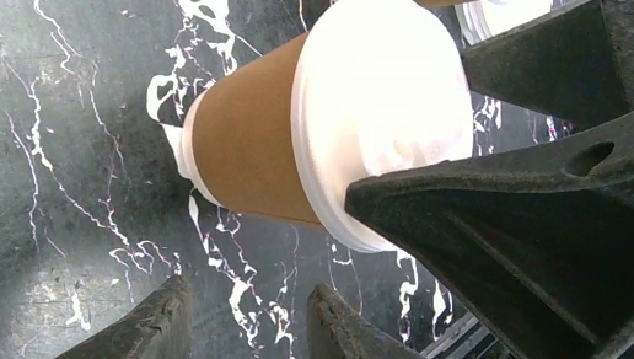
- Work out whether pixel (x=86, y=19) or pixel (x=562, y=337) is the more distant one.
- Pixel (x=86, y=19)
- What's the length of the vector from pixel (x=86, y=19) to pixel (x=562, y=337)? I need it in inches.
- ~7.7 inches
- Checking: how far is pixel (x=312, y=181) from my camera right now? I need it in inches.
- ~6.7 inches
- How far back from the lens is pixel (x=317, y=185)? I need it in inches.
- ~6.6 inches
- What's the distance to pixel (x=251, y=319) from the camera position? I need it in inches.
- ~10.3 inches
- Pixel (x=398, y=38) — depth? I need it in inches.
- ~7.1 inches
